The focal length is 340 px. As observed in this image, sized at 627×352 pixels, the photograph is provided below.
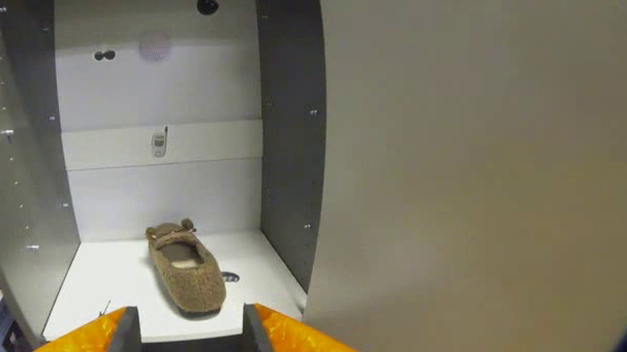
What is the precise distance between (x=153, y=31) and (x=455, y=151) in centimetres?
48.1

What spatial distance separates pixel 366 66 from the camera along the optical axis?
0.26 meters

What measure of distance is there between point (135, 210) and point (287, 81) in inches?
14.06

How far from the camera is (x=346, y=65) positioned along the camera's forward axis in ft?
0.93

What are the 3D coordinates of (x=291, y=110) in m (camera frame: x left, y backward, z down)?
(0.026, -0.439, -0.097)

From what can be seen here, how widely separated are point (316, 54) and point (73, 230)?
48.8cm

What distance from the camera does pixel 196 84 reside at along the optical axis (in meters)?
0.50

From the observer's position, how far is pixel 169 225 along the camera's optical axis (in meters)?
0.50

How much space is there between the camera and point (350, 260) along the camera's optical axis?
30.9 cm

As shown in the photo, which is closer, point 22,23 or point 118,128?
point 22,23

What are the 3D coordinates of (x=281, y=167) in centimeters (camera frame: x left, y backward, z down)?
(4.7, -50.4, -1.4)

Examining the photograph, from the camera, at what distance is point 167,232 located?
1.497 feet

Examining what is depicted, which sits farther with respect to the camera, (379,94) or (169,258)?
(169,258)

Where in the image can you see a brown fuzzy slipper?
(186, 269)

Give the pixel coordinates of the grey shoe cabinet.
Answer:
(12, 123)

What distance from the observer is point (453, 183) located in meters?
0.20

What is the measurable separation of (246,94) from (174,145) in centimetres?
15.6

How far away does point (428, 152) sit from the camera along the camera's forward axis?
21.9cm

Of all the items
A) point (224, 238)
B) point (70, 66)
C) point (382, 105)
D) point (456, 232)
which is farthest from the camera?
point (224, 238)
